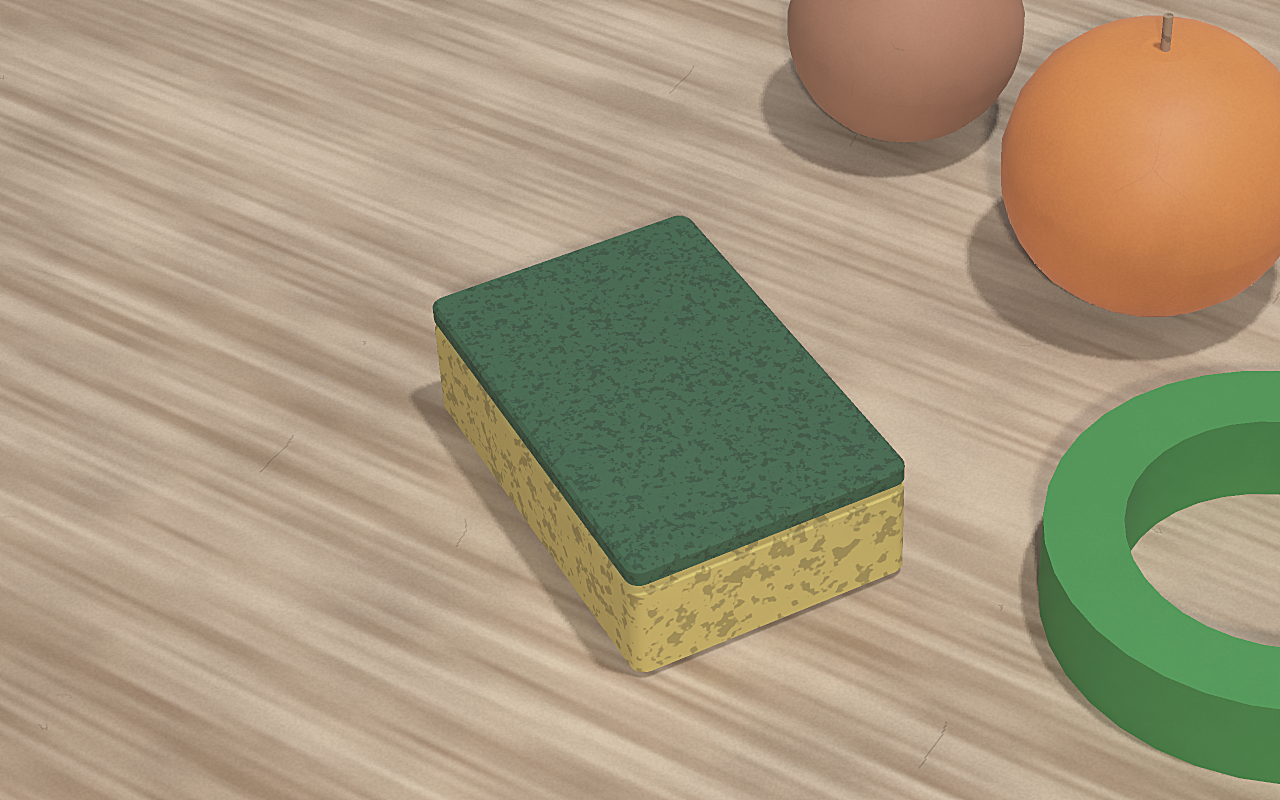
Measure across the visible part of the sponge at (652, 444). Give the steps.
Actual size ≈ 8.0 cm
Edge pixels: (534, 530), (798, 341)
Size in pixels = √((798 − 534)² + (530 − 341)²) = 325 px
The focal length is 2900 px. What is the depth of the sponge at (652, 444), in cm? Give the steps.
Depth = focal length × actual size ÷ size in pixels = 2900 × 8.0 ÷ 325 = 71.4 cm
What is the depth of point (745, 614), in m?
0.681
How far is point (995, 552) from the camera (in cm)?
70.4
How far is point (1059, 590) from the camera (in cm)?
66.4
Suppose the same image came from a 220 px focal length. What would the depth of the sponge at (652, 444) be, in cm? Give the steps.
Depth = focal length × actual size ÷ size in pixels = 220 × 8.0 ÷ 325 = 5.4 cm
